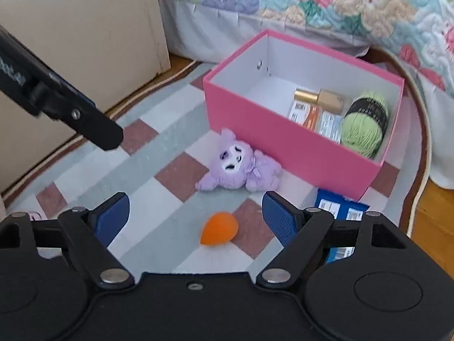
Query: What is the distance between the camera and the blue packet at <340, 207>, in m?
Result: 0.337 m.
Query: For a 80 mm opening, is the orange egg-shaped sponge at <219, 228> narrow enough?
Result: Yes.
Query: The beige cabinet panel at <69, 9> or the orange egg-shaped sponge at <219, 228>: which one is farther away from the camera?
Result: The beige cabinet panel.
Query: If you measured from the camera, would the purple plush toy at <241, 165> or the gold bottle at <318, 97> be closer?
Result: The purple plush toy.
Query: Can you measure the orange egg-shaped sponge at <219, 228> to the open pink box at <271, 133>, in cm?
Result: 15.1 cm.
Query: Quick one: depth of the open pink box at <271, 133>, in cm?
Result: 38.0 cm.
